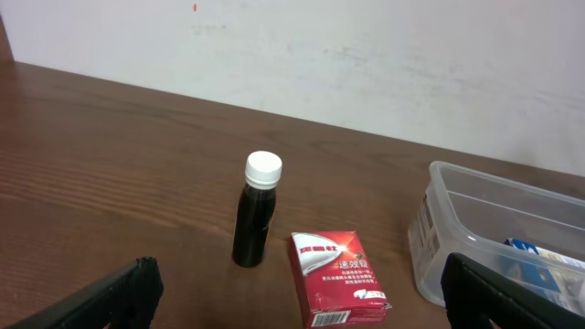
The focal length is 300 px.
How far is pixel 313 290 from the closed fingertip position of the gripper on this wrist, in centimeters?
16.7

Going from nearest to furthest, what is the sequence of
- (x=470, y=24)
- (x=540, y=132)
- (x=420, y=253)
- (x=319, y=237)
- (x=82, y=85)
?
(x=319, y=237) < (x=420, y=253) < (x=470, y=24) < (x=82, y=85) < (x=540, y=132)

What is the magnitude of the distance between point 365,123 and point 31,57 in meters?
0.649

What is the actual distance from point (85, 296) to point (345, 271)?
9.02 inches

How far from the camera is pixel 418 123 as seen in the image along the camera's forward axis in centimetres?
59.2

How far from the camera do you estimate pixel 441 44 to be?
513 millimetres

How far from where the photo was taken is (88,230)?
0.943 feet

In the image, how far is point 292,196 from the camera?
397 millimetres

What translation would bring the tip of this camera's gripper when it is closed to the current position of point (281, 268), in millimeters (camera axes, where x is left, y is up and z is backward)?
(12, -71, -205)

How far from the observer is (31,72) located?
0.533 metres

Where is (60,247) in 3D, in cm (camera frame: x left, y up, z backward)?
(21.2, -7.4, -26.6)

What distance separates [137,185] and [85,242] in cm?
9.3

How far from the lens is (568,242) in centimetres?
34.8

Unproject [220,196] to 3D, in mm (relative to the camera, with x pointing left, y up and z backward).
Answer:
(91, -39, -368)

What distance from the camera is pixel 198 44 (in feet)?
1.735

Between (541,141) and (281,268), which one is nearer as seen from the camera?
(281,268)

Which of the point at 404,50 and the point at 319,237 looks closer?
the point at 319,237

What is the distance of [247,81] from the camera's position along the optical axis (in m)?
0.562

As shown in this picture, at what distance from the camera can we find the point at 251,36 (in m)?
0.518

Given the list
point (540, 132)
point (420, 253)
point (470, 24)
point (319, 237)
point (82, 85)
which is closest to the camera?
point (319, 237)

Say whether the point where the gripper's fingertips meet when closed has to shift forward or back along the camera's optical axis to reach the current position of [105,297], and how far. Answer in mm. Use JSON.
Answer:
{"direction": "back", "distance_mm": 26}

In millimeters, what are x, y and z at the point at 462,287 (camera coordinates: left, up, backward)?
(-48, -35, -83)

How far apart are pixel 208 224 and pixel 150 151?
16.2cm

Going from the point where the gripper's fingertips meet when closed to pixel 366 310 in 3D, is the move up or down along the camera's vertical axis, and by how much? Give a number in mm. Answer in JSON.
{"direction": "down", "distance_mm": 86}

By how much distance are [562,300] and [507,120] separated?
0.439 m

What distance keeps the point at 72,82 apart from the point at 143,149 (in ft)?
0.842

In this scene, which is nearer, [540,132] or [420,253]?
[420,253]
